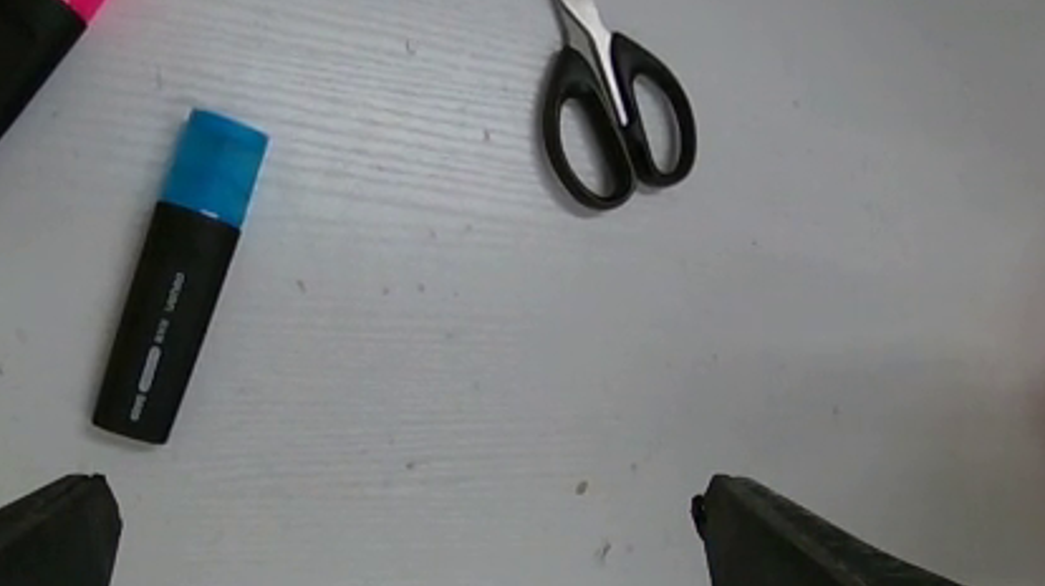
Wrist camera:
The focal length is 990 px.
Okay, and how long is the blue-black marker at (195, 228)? approximately 10.4 cm
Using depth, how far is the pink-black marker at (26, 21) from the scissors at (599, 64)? approximately 20.0 cm
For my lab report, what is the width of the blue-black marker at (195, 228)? approximately 2.5 cm
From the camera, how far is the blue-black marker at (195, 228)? approximately 30.4 cm
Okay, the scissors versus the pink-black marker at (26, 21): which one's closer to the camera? the pink-black marker
